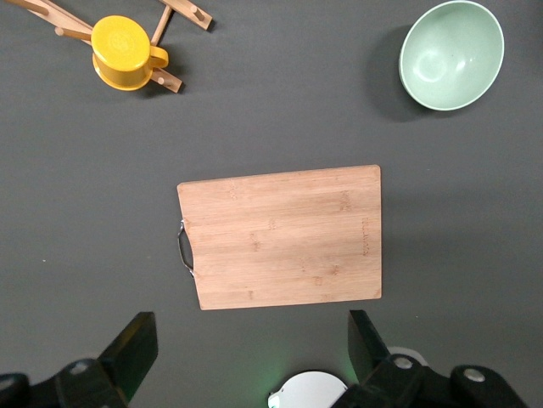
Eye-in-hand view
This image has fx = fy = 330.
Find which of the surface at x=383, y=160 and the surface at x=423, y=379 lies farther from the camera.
The surface at x=383, y=160, I'd say.
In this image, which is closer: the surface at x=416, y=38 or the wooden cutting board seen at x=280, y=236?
The surface at x=416, y=38 sits closer.
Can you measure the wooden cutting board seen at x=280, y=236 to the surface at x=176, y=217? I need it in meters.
They're about 0.182 meters apart.
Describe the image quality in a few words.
Clear, with soft, even lighting.
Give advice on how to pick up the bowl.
Grip it gently by the rim so that it doesn't tip or slip.
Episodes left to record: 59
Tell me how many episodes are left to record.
There are 59 episodes left to record.
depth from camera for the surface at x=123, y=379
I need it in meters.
The camera is 0.118 meters from the surface at x=123, y=379.
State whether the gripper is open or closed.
It is open.
